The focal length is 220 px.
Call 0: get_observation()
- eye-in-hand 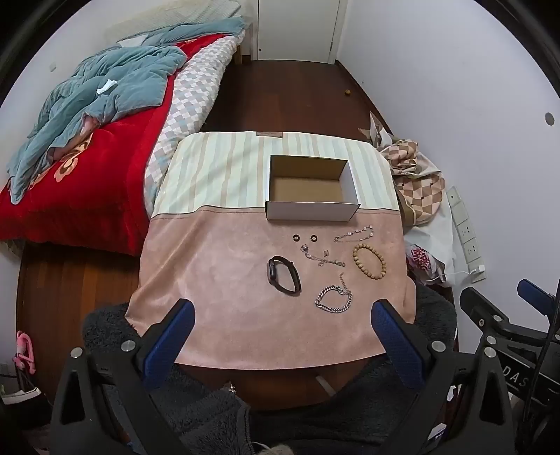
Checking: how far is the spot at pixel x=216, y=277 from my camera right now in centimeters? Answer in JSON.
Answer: {"estimate_cm": 39}
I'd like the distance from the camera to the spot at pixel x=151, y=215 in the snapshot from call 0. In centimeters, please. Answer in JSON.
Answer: {"estimate_cm": 43}
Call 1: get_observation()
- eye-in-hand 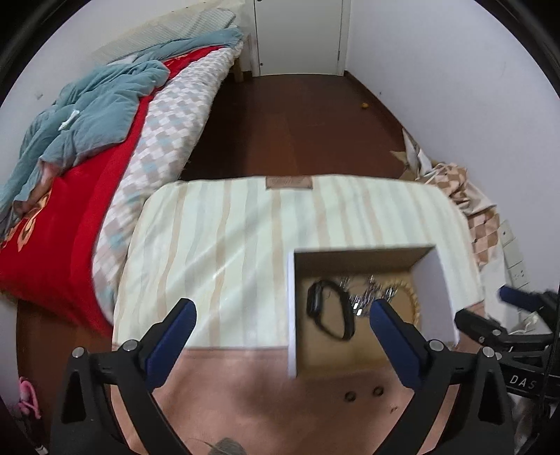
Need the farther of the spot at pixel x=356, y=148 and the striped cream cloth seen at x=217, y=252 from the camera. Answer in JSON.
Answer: {"estimate": "spot at pixel x=356, y=148"}
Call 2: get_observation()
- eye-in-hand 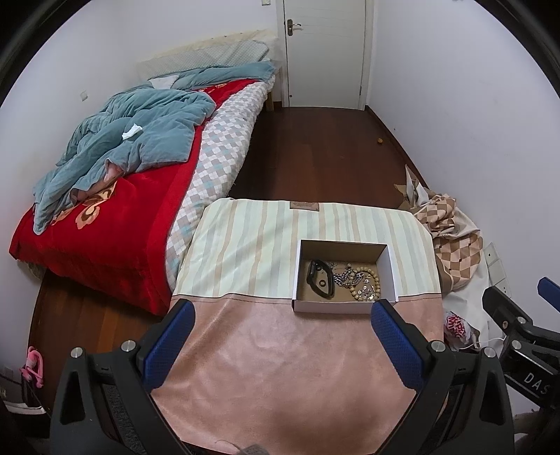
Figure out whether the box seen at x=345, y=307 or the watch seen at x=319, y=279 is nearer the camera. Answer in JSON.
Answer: {"estimate": "box"}
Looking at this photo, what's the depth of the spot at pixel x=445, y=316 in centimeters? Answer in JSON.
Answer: {"estimate_cm": 62}
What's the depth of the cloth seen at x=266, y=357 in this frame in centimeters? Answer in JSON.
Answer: {"estimate_cm": 34}
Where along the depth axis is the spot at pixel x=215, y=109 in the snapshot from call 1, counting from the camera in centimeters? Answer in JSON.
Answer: {"estimate_cm": 133}
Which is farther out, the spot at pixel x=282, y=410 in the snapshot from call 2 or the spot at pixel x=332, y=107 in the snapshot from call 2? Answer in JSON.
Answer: {"estimate": "spot at pixel x=332, y=107 in the snapshot from call 2"}
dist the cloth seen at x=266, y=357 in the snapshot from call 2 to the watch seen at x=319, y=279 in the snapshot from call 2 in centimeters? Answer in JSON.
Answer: {"estimate_cm": 19}
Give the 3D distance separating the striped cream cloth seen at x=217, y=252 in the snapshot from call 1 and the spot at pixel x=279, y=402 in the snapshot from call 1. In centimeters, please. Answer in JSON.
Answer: {"estimate_cm": 21}
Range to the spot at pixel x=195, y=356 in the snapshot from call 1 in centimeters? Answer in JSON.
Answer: {"estimate_cm": 21}
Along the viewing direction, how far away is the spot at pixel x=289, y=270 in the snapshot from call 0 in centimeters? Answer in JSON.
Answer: {"estimate_cm": 40}
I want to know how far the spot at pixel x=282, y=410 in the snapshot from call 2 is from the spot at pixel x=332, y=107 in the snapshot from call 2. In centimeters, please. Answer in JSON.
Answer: {"estimate_cm": 255}
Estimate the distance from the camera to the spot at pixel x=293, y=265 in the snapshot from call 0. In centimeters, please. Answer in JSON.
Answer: {"estimate_cm": 41}
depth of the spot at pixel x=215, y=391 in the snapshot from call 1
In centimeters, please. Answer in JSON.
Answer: {"estimate_cm": 19}
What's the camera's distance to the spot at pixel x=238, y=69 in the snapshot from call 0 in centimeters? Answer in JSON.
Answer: {"estimate_cm": 162}
